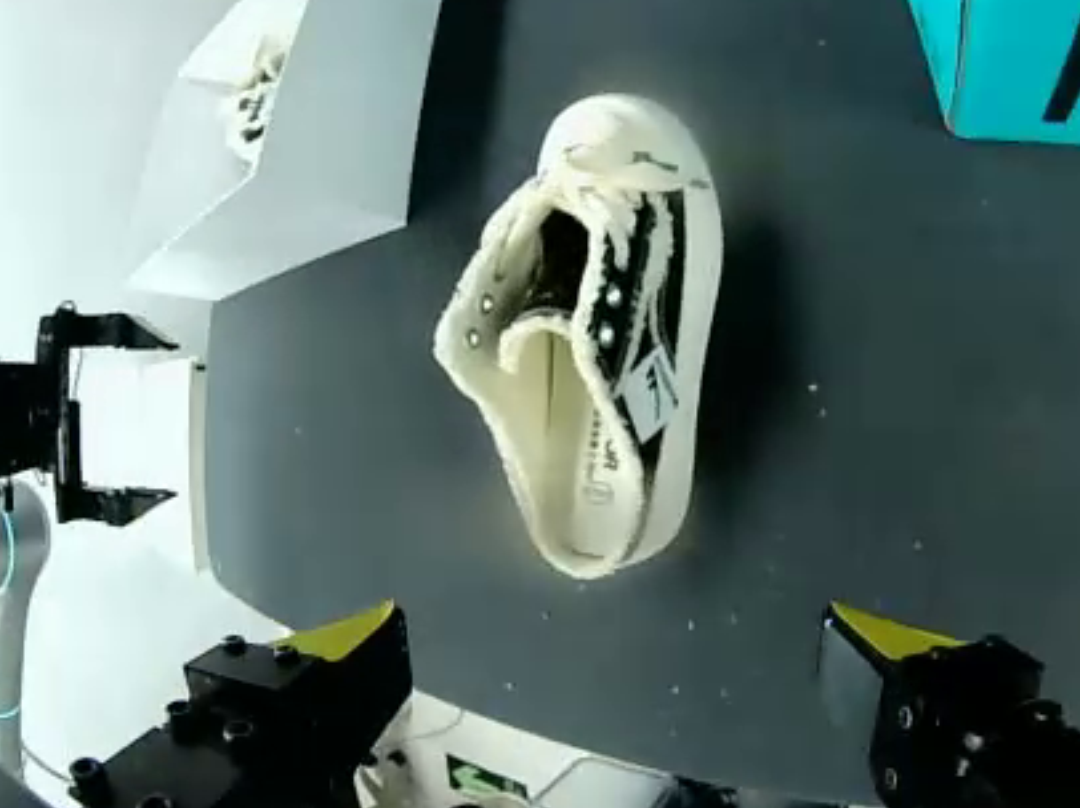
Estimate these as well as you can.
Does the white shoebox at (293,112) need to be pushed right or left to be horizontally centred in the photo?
right
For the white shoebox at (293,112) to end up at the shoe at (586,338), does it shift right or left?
right
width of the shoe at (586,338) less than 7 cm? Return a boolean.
false
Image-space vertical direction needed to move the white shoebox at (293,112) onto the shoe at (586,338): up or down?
down
